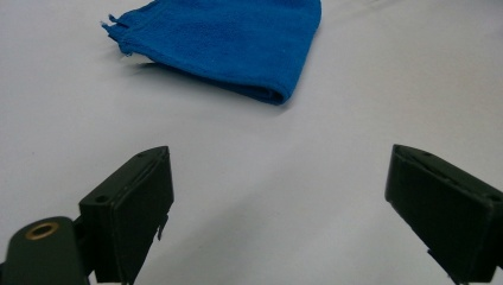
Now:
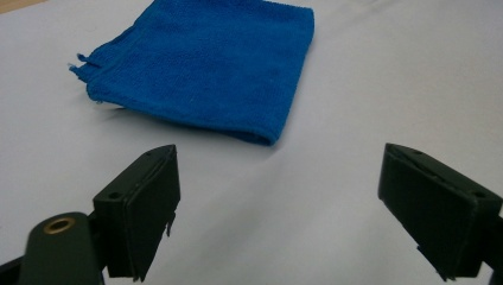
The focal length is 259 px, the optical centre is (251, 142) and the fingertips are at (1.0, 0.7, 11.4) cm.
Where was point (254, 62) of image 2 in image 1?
[268, 36]
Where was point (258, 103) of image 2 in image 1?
[272, 66]
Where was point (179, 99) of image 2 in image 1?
[201, 59]
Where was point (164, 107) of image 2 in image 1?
[188, 63]
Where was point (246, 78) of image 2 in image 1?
[261, 48]
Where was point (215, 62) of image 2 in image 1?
[233, 34]
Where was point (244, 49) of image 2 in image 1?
[260, 25]
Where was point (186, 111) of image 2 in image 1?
[208, 67]
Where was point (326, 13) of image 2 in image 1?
[331, 7]
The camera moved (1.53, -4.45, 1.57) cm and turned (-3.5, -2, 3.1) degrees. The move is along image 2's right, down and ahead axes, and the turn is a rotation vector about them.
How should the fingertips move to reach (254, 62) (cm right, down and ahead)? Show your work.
In image 1: (268, 36)
Lens distortion: small
With the camera's turn undone = (268, 36) rotated by (3.5, 2, -3.1) degrees = (271, 16)
Parallax in y = 16 − 62 = -46 px
Pixels from centre = 16 − 142 = -126 px
Depth = (focal length × move down − pixels from centre × move ahead) / parallax = (259 × (-4.45) − (-126) × 1.57) / (-46) = (-1152.55 − (-197.82)) / (-46) = -954.73 / (-46) = 20.8 cm
Right of the camera = (x − centre x) × depth / focal length = (254 − 251) × 20.8 / 259 = 0.2 cm
Down from the camera = (y − centre y) × depth / focal length = (62 − 142) × 20.8 / 259 = -6.4 cm
Offset = (right, down, depth) − fingertips = (0.2, -6.4, 20.8) − (1.0, 0.7, 11.4) = (-0.8, -7.1, 9.4) cm
Between the fingers? no
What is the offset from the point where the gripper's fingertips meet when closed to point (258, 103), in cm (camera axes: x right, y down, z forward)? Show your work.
In image 1: (272, 66)
Lens distortion: small
With the camera's turn undone = (272, 66) rotated by (3.5, 2, -3.1) degrees = (277, 47)
Parallax in y = 47 − 103 = -56 px
Pixels from centre = 47 − 142 = -95 px
Depth = (focal length × move down − pixels from centre × move ahead) / parallax = (259 × (-4.45) − (-95) × 1.57) / (-56) = (-1152.55 − (-149.15)) / (-56) = -1003.4 / (-56) = 17.9 cm
Right of the camera = (x − centre x) × depth / focal length = (258 − 251) × 17.9 / 259 = 0.5 cm
Down from the camera = (y − centre y) × depth / focal length = (103 − 142) × 17.9 / 259 = -2.7 cm
Offset = (right, down, depth) − fingertips = (0.5, -2.7, 17.9) − (1.0, 0.7, 11.4) = (-0.5, -3.4, 6.5) cm
Between the fingers? no
